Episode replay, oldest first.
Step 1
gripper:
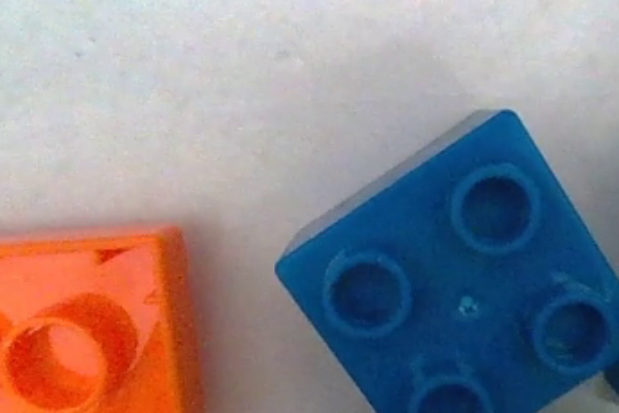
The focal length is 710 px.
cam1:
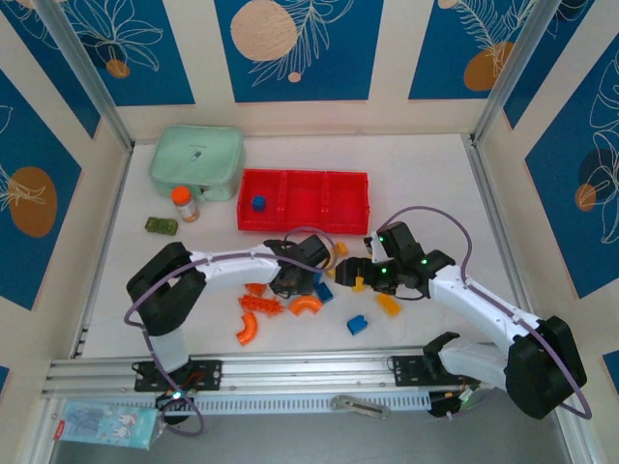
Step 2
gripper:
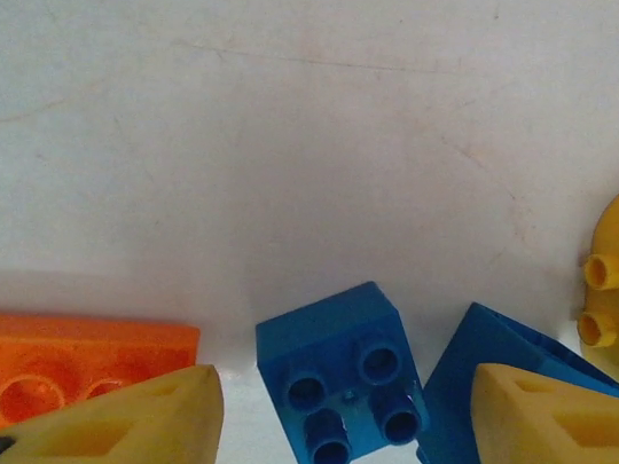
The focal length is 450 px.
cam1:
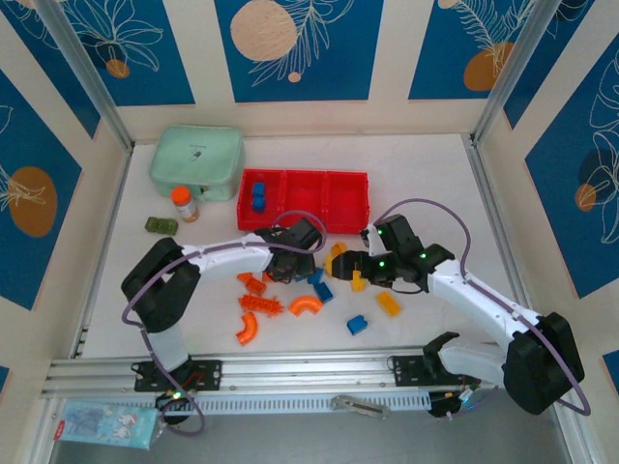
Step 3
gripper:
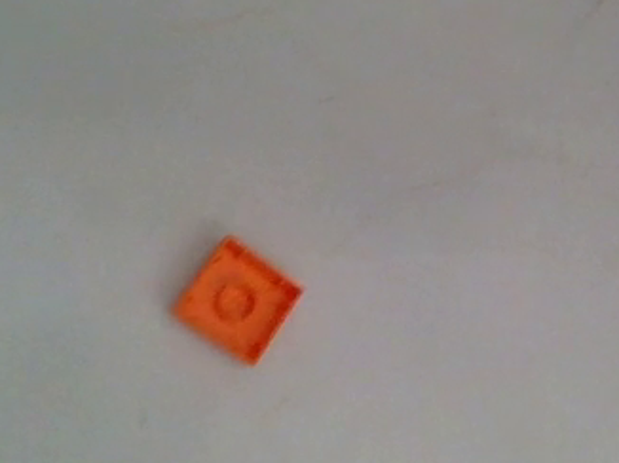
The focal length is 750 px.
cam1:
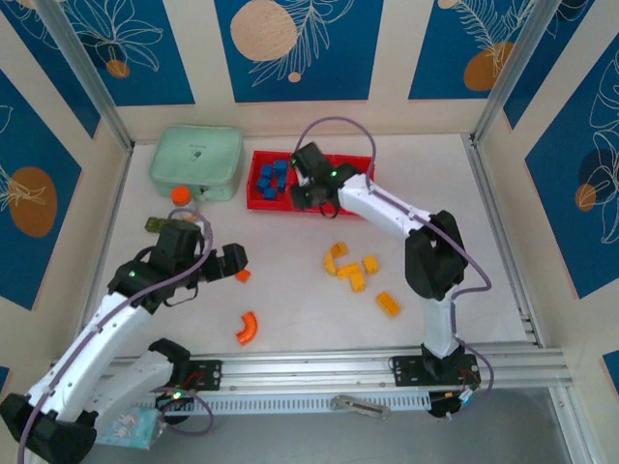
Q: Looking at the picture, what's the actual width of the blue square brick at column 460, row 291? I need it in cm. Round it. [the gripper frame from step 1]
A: Roughly 3 centimetres.
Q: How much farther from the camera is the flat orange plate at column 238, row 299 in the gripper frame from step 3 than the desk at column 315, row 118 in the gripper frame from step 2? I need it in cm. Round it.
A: 15 centimetres.
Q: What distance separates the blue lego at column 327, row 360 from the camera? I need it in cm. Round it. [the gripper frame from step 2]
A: Roughly 10 centimetres.
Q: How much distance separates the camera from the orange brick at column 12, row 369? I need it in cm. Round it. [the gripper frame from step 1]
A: Roughly 9 centimetres.
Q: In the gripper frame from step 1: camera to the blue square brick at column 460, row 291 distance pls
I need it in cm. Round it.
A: Roughly 8 centimetres.
